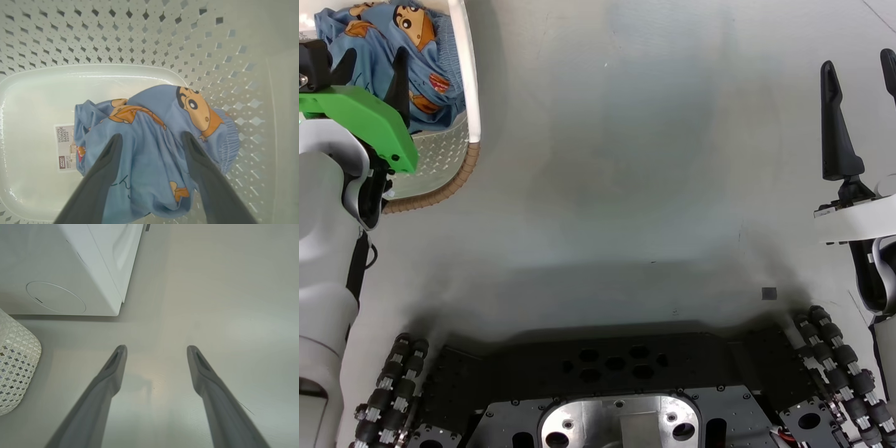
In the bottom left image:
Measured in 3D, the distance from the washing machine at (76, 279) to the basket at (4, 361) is 201mm.
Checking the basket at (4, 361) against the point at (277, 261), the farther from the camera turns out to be the point at (277, 261).
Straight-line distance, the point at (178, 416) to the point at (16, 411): 356mm.
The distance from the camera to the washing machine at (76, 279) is 270mm.
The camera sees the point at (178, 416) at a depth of 271mm.
